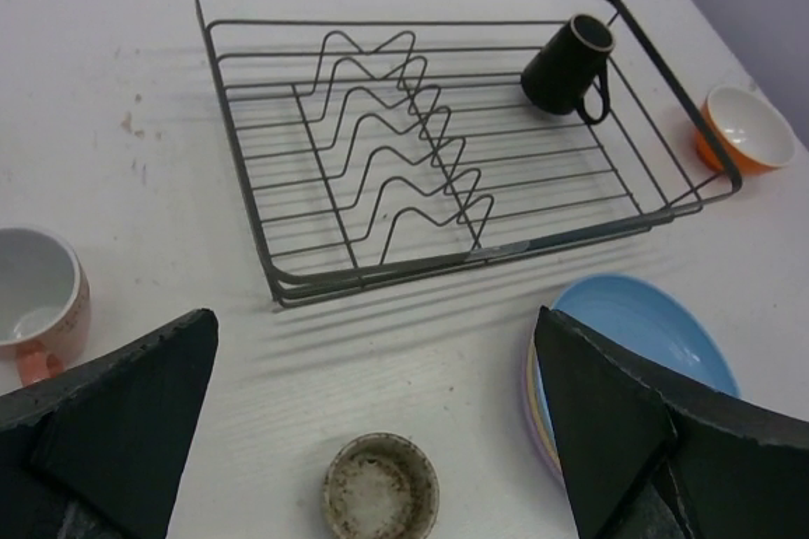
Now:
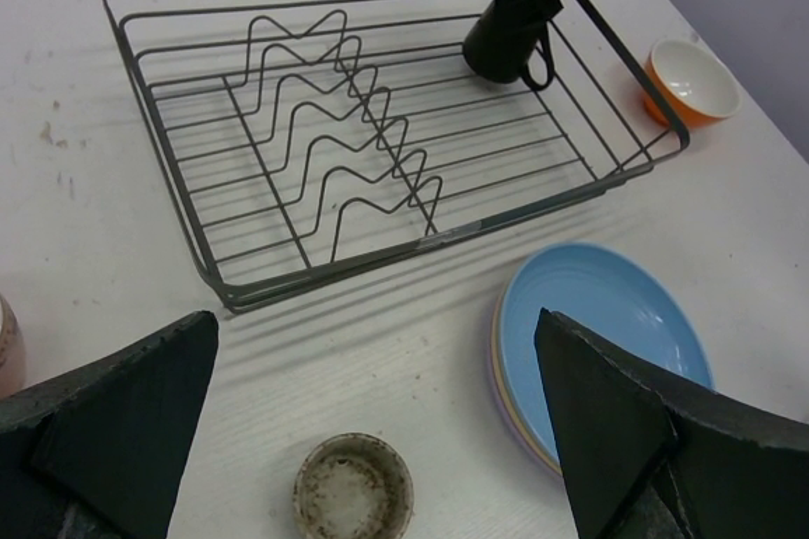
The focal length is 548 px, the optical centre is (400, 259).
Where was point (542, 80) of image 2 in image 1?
[596, 115]
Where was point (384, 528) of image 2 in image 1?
[406, 530]
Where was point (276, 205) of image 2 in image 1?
[331, 209]
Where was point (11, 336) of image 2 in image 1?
[84, 302]
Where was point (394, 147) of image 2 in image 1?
[447, 165]
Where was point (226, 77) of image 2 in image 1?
[295, 86]
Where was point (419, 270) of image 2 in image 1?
[461, 286]
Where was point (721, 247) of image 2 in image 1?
[766, 295]
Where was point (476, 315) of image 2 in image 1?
[514, 335]
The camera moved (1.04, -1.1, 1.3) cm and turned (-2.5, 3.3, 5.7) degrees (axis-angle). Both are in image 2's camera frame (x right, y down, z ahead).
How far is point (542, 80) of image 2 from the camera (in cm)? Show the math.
Match in image 1: (596, 115)
Lens distortion: small
Corrected for the turn = (596, 115) rotated by (2.5, -3.3, -5.7) degrees = (547, 75)
Parallax in x = 547 − 542 = 5 px, too small to triangulate
Depth by eye ≈ 60.1 cm
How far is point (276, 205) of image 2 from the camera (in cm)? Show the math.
Match in image 1: (331, 209)
Lens distortion: small
Corrected for the turn = (331, 209) rotated by (2.5, -3.3, -5.7) degrees = (292, 193)
Parallax in x = 292 − 276 = 16 px
Pixels from centre = 292 − 400 = -108 px
Depth = (focal length × move right − pixels from centre × move ahead) ÷ parallax = (548 × 1.04 − (-108) × 1.3) ÷ 16 = (569.92 − (-140.4)) ÷ 16 = 710.32 ÷ 16 = 44.4 cm
